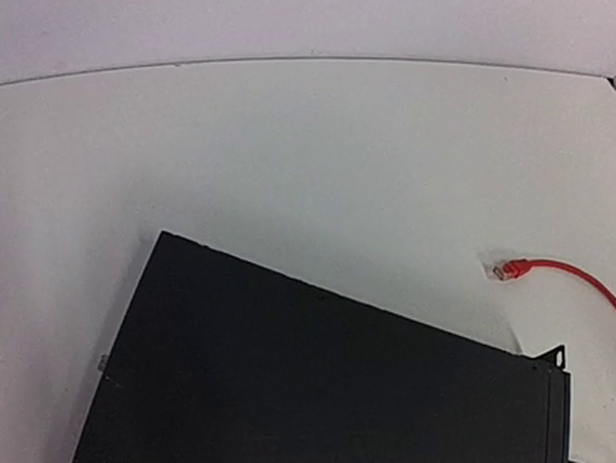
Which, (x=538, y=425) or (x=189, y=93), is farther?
(x=189, y=93)

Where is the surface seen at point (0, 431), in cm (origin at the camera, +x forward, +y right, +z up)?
(23.8, -18.0, -11.1)

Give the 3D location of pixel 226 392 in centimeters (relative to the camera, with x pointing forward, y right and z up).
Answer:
(24.9, -4.3, -8.2)

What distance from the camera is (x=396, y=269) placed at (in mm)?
370

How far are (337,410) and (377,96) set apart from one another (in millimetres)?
302

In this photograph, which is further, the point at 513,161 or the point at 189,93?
the point at 513,161

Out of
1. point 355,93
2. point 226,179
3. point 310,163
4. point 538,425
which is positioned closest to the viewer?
point 538,425

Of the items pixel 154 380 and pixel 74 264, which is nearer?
pixel 154 380

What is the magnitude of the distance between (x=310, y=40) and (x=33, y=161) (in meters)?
0.262

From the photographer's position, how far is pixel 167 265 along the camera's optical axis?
0.275 metres

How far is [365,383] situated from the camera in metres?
0.272

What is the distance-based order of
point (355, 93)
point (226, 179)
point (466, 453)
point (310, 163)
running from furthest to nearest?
point (355, 93), point (310, 163), point (226, 179), point (466, 453)

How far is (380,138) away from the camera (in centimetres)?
43.3

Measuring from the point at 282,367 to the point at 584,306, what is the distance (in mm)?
303

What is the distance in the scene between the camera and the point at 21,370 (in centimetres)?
26.0

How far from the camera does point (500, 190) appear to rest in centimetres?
44.8

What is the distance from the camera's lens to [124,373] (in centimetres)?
23.8

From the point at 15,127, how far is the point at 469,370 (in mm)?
366

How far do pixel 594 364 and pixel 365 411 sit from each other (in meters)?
0.249

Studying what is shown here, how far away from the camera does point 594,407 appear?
1.173ft

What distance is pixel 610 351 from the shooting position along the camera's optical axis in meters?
0.393

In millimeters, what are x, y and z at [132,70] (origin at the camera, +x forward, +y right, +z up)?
(394, -149, 135)

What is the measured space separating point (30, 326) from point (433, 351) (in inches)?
9.80
